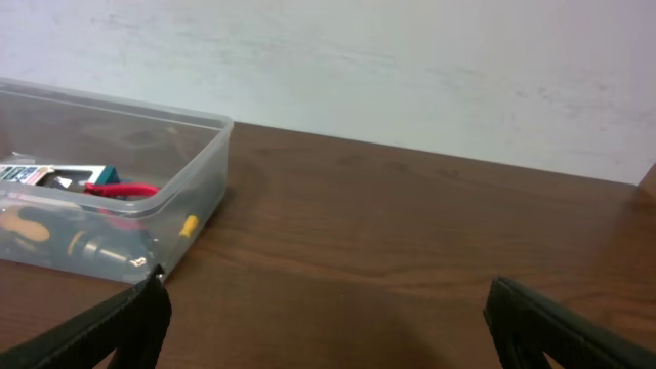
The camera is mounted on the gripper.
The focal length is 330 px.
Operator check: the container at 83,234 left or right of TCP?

left

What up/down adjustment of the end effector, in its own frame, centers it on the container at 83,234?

down by 6.9 centimetres

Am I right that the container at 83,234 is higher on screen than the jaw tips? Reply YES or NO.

YES

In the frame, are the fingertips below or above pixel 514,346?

above

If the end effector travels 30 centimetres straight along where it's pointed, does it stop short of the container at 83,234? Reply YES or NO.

NO

